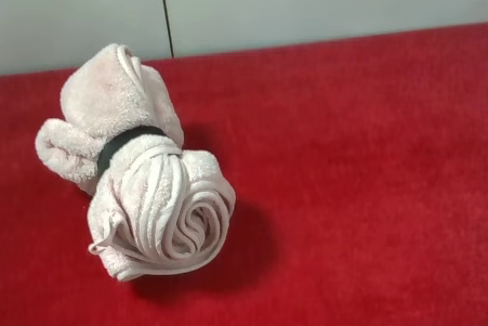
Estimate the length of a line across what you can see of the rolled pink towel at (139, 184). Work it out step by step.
True size ≈ 18.4 cm
Edges: (68, 78), (195, 269)
Apparent size = sqrt((195 - 68)^2 + (269 - 78)^2) = 229 px
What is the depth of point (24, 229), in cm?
51.7
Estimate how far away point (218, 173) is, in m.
0.46
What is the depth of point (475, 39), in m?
0.68
